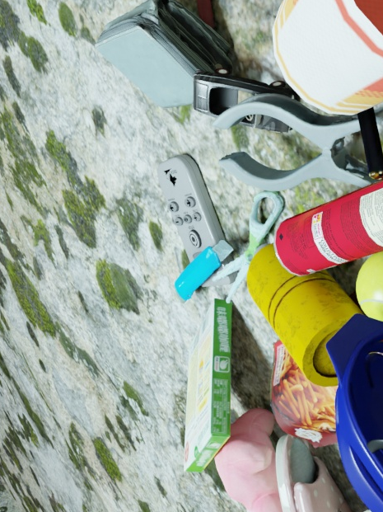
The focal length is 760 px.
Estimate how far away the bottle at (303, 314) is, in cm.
66.7
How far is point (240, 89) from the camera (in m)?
0.635
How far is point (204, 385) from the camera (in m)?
0.873
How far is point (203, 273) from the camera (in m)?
0.842
